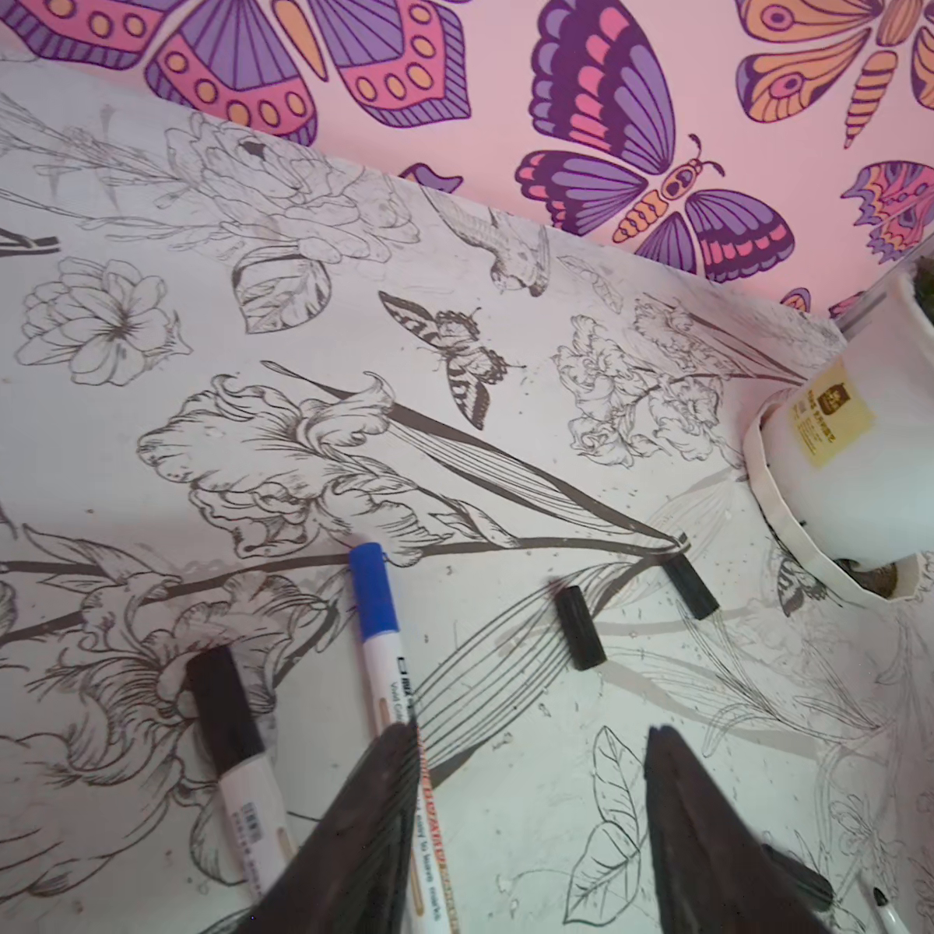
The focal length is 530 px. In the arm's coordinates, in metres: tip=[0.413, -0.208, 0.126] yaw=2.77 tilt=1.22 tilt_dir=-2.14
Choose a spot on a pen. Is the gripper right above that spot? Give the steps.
Pen: at (428, 906)
Where the gripper would land: (364, 840)
Error right in the picture ≈ 0.018 m
Error up in the picture ≈ -0.017 m
Picture right, in the arm's axes = (cos(yaw), sin(yaw)) = (cos(2.77), sin(2.77)) = (-0.932, 0.363)
Picture up, in the arm's axes = (-sin(yaw), cos(yaw)) = (-0.363, -0.932)
Move = error right · picture right + error up · picture up = 0.018 · (-0.932, 0.363) + (-0.017) · (-0.363, -0.932) = (-0.011, 0.022) m
New position = tip + move = (0.413, -0.208) + (-0.011, 0.022) = (0.402, -0.186) m
Length of the move = √((-0.011)² + 0.022²) = 0.025 m
Lined up (within 0.02 m)? 0.025 ≥ 0.02, so no
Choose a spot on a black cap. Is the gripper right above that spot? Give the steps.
Black cap: at (230, 734)
Where the gripper would land: (364, 840)
Error right in the picture ≈ -0.047 m
Error up in the picture ≈ 0.021 m
Picture right, in the arm's axes = (cos(yaw), sin(yaw)) = (cos(2.77), sin(2.77)) = (-0.932, 0.363)
Picture up, in the arm's axes = (-sin(yaw), cos(yaw)) = (-0.363, -0.932)
Move = error right · picture right + error up · picture up = -0.047 · (-0.932, 0.363) + 0.021 · (-0.363, -0.932) = (0.036, -0.037) m
New position = tip + move = (0.413, -0.208) + (0.036, -0.037) = (0.449, -0.245) m
Length of the move = √(0.036² + (-0.037)²) = 0.052 m
Lined up (within 0.02 m)? 0.052 ≥ 0.02, so no
